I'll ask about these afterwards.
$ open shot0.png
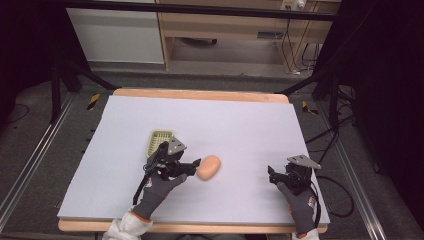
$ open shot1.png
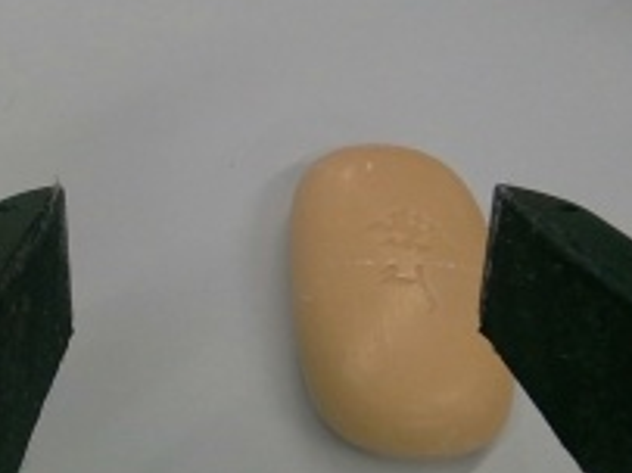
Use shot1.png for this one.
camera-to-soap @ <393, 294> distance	0.175 m
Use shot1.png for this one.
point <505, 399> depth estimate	0.176 m
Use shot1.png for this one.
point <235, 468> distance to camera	0.170 m
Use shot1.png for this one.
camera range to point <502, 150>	0.242 m
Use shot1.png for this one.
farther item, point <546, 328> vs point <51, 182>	point <51, 182>
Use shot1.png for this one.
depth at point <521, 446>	0.187 m
